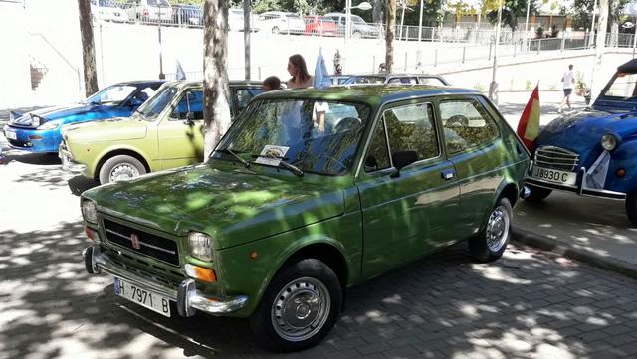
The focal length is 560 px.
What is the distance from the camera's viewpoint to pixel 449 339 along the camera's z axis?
13.6 ft

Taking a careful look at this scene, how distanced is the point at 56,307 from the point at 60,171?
6474mm

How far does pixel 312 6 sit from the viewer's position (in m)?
57.9

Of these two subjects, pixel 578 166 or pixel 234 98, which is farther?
pixel 234 98

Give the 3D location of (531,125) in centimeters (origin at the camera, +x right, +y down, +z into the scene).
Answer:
(280, -70, 737)

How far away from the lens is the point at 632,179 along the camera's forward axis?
653 cm

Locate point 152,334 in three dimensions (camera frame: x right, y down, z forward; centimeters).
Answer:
(-122, 114, 414)

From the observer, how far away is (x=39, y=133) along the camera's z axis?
399 inches

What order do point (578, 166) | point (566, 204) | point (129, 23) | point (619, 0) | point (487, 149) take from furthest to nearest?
point (619, 0)
point (129, 23)
point (566, 204)
point (578, 166)
point (487, 149)

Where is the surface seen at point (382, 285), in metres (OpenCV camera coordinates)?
(0.59, 0.97, 5.14)

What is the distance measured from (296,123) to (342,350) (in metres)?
1.82

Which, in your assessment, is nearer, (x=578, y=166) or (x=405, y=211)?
(x=405, y=211)

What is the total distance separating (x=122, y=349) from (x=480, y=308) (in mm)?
2823

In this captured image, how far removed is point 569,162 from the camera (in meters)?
6.88

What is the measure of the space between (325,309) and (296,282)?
14.3 inches

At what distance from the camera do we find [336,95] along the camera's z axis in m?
4.58

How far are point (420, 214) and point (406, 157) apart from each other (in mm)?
587

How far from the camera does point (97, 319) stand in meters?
4.41

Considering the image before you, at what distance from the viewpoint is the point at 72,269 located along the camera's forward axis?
5.49 metres

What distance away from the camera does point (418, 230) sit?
455 cm

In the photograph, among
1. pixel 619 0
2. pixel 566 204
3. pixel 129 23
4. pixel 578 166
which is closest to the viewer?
pixel 578 166

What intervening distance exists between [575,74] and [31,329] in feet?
130

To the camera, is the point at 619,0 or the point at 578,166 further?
the point at 619,0
